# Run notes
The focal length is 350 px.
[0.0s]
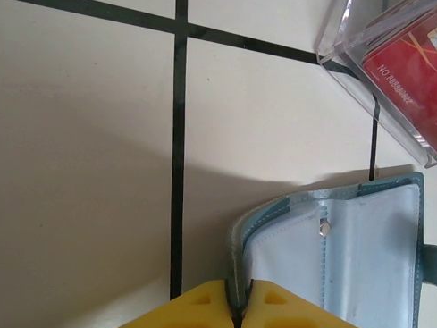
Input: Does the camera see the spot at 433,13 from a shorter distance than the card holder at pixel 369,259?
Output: yes
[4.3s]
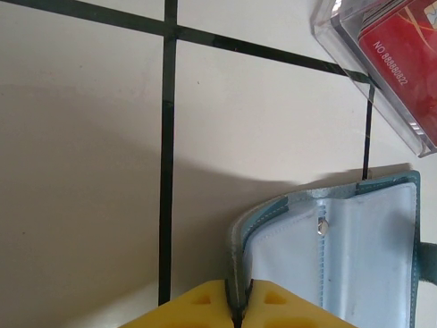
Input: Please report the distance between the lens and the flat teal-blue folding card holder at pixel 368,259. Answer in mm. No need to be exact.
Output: roughly 154 millimeters
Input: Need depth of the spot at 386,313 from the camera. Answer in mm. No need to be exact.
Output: roughly 168 millimeters
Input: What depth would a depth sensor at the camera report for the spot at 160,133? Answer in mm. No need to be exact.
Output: roughly 101 millimeters
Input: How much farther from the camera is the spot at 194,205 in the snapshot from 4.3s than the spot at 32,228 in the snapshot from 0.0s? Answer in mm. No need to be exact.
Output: 24 millimeters
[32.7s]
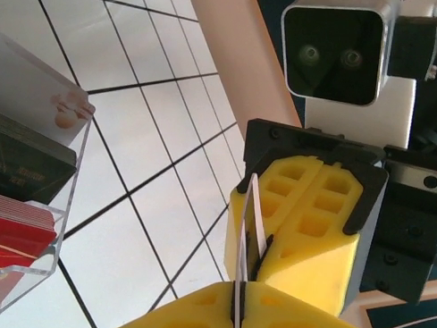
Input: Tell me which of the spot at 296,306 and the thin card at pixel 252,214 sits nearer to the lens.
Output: the spot at 296,306
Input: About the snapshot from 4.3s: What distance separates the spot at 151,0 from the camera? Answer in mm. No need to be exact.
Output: roughly 96 millimeters
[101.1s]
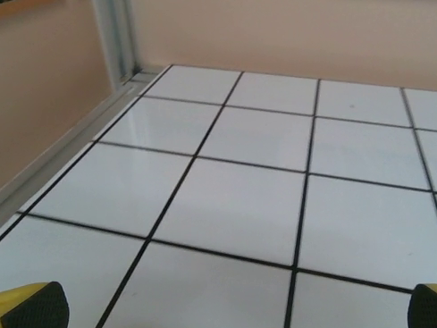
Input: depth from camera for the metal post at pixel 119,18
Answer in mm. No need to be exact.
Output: roughly 477 millimeters
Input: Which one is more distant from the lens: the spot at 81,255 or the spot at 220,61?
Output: the spot at 220,61
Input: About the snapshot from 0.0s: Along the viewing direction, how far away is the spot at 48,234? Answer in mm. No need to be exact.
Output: roughly 87 millimeters
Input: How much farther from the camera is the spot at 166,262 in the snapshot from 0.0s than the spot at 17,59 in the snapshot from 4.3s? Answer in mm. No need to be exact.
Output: 26 millimeters
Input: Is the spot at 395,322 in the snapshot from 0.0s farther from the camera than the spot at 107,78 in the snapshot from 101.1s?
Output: no
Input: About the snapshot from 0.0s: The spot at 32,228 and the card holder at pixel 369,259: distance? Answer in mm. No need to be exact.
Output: roughly 133 millimeters
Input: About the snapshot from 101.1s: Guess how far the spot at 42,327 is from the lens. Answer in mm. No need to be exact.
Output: roughly 86 millimeters
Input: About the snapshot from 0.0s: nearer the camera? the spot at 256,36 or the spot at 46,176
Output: the spot at 46,176
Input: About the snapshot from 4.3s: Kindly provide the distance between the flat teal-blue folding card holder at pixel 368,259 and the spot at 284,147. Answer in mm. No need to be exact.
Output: roughly 70 millimeters
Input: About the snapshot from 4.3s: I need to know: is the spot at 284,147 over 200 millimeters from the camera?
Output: no
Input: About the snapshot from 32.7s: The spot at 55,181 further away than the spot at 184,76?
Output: no
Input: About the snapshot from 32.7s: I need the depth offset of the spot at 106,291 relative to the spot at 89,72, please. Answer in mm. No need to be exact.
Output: roughly -61 millimeters
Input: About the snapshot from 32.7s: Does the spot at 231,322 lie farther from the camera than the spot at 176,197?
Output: no
